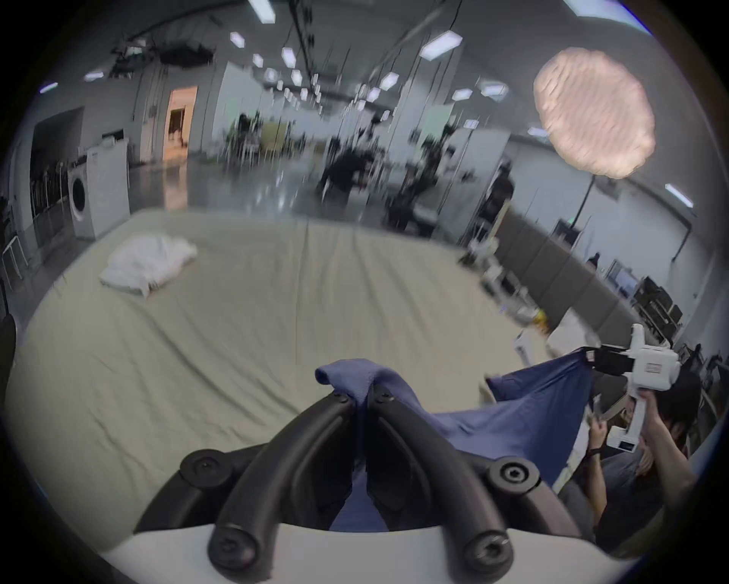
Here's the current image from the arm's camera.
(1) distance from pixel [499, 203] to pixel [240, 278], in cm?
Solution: 445.5
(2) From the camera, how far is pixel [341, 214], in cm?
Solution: 260.9
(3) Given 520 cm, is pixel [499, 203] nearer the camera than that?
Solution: yes
